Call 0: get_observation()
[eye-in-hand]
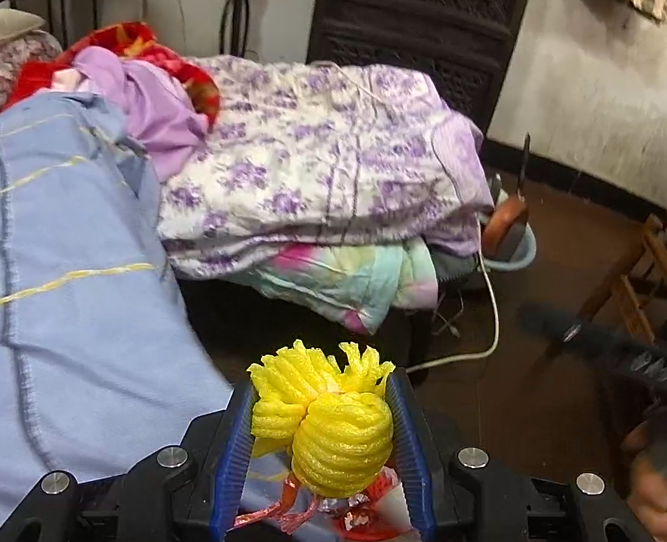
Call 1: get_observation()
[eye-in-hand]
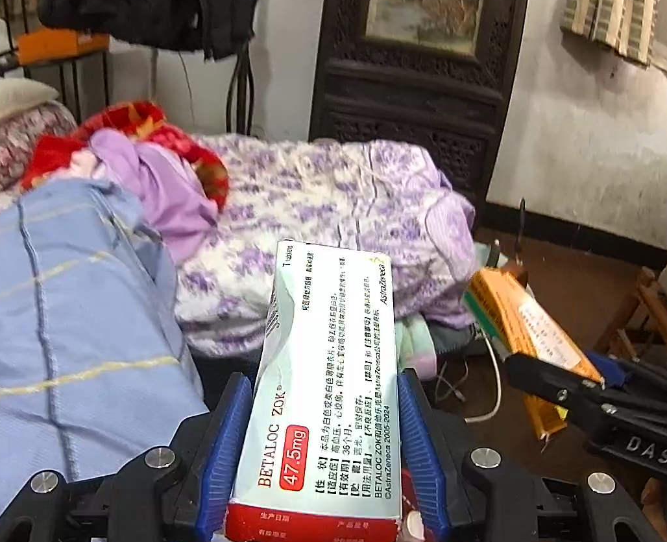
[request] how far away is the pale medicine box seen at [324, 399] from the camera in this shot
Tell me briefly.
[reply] That's 11cm.
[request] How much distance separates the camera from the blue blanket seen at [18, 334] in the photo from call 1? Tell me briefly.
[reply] 26cm or so.
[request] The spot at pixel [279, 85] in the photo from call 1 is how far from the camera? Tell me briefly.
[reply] It's roughly 137cm from the lens.
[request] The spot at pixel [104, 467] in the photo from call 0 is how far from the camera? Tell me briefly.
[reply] It's 14cm away.
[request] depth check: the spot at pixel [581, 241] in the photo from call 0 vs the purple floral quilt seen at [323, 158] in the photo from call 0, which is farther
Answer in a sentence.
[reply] The spot at pixel [581, 241] in the photo from call 0 is further.
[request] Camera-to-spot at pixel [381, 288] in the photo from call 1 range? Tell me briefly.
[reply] Roughly 15cm.
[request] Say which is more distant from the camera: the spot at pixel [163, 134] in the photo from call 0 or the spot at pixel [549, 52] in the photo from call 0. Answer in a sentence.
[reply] My answer is the spot at pixel [549, 52] in the photo from call 0.
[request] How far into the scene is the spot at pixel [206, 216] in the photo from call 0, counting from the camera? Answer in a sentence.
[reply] The camera is 52cm from the spot at pixel [206, 216] in the photo from call 0.
